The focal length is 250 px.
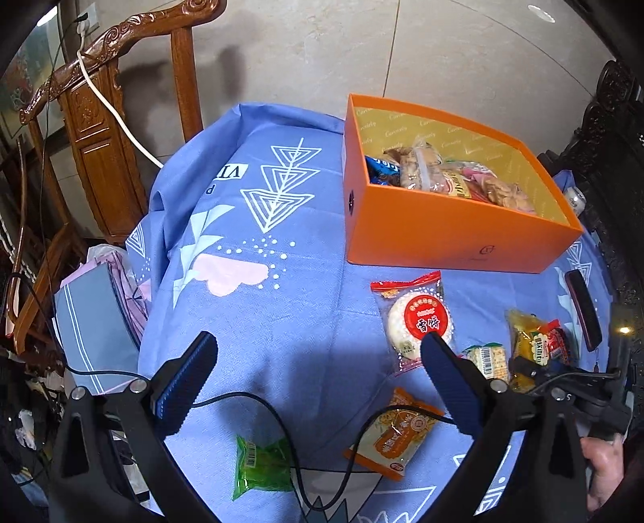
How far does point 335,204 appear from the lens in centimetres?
32.5

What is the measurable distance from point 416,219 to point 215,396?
0.814 ft

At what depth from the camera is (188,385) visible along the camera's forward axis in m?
0.075

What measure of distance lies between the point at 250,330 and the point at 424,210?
0.197 meters

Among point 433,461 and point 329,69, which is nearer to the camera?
point 433,461

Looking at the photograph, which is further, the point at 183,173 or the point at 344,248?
the point at 183,173

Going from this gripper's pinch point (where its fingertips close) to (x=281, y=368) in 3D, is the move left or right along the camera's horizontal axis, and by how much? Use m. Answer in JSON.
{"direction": "left", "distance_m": 0.035}

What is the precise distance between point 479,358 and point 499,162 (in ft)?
1.204

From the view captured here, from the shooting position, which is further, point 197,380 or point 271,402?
point 271,402

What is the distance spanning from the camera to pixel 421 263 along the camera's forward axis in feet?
0.884

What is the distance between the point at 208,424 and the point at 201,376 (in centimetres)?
15.2

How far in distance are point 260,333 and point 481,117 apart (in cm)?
57.4

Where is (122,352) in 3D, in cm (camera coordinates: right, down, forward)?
(-41.8, 18.7, 38.2)

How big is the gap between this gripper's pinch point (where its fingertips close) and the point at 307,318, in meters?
0.115

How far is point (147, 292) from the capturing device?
426mm

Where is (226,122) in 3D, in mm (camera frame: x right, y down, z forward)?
(-157, -242, 350)

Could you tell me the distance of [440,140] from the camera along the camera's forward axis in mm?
337

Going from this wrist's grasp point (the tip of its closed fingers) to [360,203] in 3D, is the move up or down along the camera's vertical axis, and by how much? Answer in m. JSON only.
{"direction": "up", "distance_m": 0.085}

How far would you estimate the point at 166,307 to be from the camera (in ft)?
0.955

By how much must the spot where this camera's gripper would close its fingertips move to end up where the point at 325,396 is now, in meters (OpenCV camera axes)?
(0.006, 0.085, 0.074)

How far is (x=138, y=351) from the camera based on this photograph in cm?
40.4

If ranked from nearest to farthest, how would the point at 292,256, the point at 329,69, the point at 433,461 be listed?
the point at 433,461, the point at 292,256, the point at 329,69

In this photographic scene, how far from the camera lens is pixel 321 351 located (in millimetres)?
227

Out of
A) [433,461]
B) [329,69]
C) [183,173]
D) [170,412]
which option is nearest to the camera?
[170,412]

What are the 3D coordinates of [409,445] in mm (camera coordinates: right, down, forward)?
(81, 160, 166)

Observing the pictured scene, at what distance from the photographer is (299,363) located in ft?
0.720

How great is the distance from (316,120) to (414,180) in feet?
0.924
